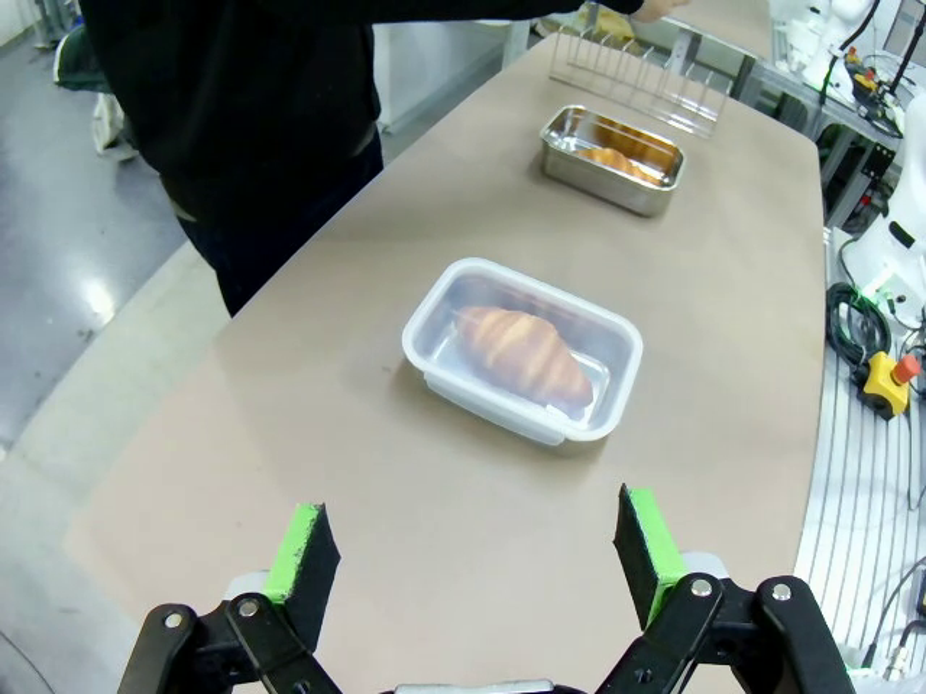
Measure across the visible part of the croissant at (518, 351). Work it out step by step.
Actual size ≈ 13.2 cm
Opposite edges: (458, 327), (588, 380)
Size in pixels = sqrt((588 - 458)^2 + (380 - 327)^2) = 140 px
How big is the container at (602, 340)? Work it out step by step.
Actual size ≈ 19.9 cm
Opposite edges: (417, 308), (627, 400)
Size in pixels = sqrt((627 - 417)^2 + (400 - 308)^2) = 229 px
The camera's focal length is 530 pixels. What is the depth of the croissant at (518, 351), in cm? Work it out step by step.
Depth = focal length * actual size / size in pixels = 530 * 13.2 / 140 = 50.0 cm
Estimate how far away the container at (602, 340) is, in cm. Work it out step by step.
Depth = focal length * actual size / size in pixels = 530 * 19.9 / 229 = 46.1 cm
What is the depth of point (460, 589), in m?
0.376
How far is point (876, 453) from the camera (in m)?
0.613
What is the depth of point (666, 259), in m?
0.591
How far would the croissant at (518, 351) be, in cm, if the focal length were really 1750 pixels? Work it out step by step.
Depth = focal length * actual size / size in pixels = 1750 * 13.2 / 140 = 165.0 cm
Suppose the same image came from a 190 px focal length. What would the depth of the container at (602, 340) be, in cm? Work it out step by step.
Depth = focal length * actual size / size in pixels = 190 * 19.9 / 229 = 16.5 cm
